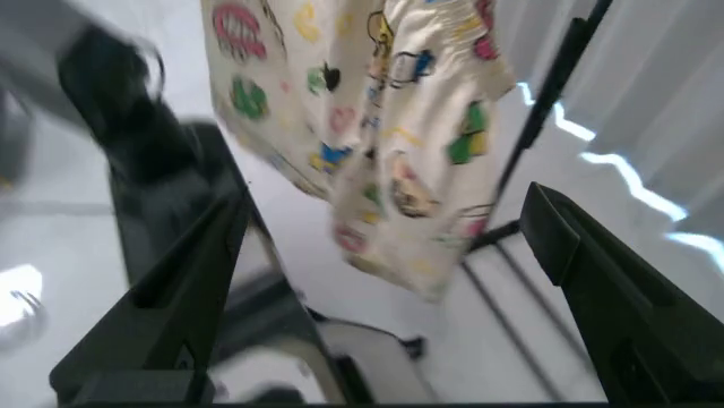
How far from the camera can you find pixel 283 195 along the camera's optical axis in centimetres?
131.8

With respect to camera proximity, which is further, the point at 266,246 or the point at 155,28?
the point at 155,28

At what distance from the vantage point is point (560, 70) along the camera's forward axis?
680mm

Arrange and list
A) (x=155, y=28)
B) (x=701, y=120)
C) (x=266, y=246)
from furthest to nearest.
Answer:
(x=155, y=28)
(x=701, y=120)
(x=266, y=246)

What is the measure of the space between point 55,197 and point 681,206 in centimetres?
205.4

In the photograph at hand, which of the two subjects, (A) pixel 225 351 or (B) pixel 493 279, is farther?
(B) pixel 493 279

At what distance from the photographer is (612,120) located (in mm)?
1197

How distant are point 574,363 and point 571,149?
0.802 m

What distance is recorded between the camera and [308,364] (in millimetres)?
341

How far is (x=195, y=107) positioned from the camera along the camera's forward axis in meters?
1.569

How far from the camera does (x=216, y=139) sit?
483mm

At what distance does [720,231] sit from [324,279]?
3.726 feet

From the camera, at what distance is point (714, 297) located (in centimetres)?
104.8

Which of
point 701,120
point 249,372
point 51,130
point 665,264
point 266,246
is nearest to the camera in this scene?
point 249,372

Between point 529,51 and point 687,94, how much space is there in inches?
22.13

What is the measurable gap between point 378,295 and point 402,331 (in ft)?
0.413

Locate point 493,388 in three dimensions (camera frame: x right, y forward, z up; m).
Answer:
(0.353, 0.956, -0.486)

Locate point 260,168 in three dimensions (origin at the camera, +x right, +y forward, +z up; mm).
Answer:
(-376, 1392, 134)

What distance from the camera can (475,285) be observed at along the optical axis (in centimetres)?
112.5

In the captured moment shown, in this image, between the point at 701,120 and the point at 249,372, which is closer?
the point at 249,372

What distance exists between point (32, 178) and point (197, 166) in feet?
4.466

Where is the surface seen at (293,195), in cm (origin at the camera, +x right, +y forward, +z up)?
(-23.9, 132.3, 2.9)

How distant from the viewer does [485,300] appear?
1.094m
